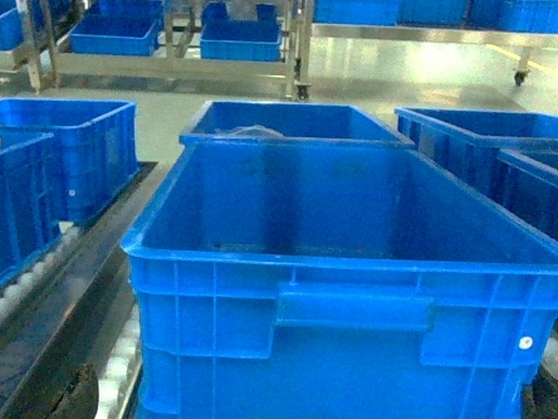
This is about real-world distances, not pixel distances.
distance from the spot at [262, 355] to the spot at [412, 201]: 40.9 cm.
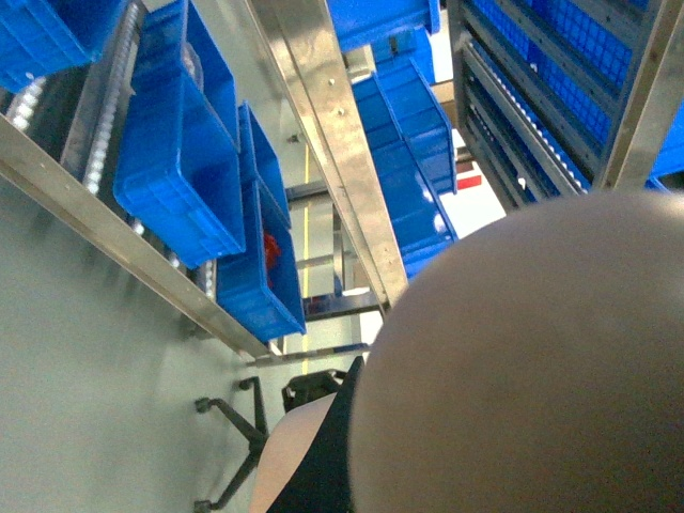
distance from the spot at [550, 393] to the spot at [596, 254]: 2.5 cm.
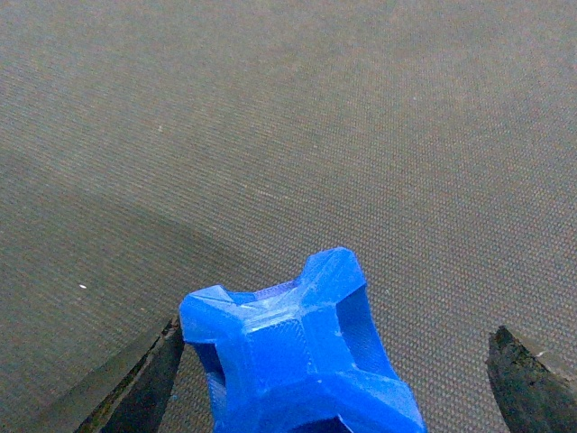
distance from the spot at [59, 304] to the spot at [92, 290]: 1.6 cm.
